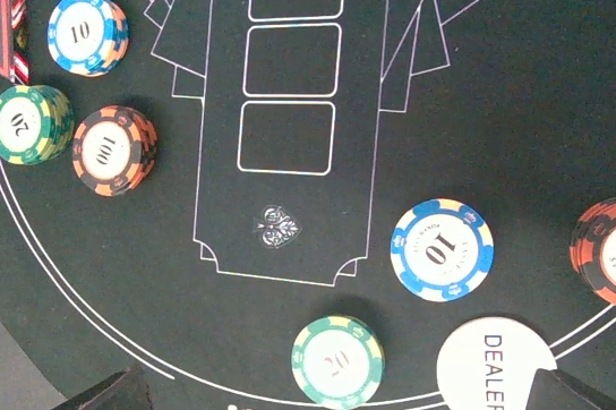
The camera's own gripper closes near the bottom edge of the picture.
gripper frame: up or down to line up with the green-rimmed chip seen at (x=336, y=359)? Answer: In the gripper frame, the vertical direction toward the green-rimmed chip seen at (x=336, y=359) is down.
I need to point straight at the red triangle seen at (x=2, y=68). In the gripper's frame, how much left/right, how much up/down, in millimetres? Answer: Aligning the claw with the red triangle seen at (x=2, y=68) in gripper coordinates takes 178 mm to the left and 51 mm up.
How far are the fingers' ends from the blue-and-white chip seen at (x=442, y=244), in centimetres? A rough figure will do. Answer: About 10 cm from the blue-and-white chip seen at (x=442, y=244).
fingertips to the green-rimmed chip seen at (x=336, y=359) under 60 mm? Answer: No
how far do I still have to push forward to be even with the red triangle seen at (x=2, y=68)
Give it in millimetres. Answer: 175 mm in the pointing direction.
